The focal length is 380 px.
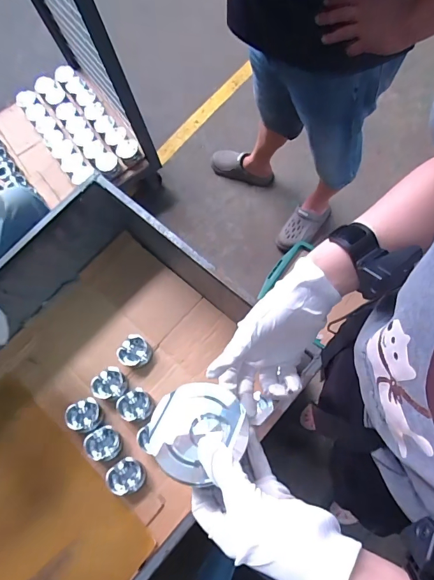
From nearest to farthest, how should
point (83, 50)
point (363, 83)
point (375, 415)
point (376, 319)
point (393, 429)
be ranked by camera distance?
point (393, 429), point (375, 415), point (376, 319), point (363, 83), point (83, 50)

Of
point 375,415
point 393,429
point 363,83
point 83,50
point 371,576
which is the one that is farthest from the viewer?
point 83,50

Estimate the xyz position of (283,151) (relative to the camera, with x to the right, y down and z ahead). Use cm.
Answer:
(27.0, -53.4, 152.0)

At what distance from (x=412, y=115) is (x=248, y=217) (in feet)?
2.823

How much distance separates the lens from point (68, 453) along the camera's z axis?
1029 mm

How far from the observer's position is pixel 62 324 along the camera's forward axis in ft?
3.676

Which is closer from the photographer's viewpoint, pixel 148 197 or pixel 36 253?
pixel 36 253

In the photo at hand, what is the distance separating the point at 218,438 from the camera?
312 mm

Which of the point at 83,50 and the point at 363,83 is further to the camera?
the point at 83,50

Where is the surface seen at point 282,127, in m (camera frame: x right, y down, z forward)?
(0.217, -0.512, 1.245)

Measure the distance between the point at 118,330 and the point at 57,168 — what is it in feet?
2.780

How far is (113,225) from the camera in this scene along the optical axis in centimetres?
112.0

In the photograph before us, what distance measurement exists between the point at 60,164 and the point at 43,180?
0.094 meters

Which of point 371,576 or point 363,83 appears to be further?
point 363,83

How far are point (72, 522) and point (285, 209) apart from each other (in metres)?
1.363

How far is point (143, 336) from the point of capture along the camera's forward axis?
1.111m

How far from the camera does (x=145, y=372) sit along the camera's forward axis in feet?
3.530

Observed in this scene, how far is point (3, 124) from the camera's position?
169.1 cm

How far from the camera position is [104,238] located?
112.2 centimetres

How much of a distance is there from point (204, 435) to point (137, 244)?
0.922m

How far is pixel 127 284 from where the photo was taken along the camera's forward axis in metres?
1.176

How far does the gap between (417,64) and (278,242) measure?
0.855m

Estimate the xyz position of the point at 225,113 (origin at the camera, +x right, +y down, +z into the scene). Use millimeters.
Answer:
(47, -782, 1774)
